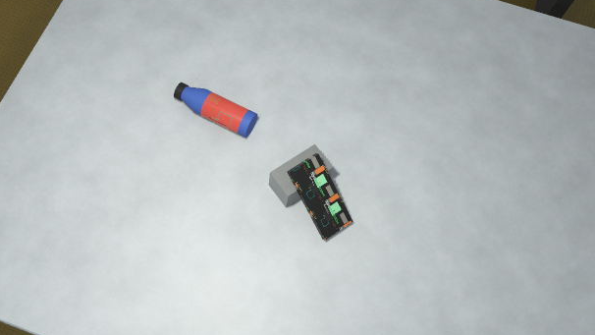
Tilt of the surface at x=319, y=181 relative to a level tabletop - 34°
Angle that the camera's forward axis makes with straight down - 25°
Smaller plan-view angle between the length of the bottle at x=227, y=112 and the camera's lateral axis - 27°
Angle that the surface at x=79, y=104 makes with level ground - 0°
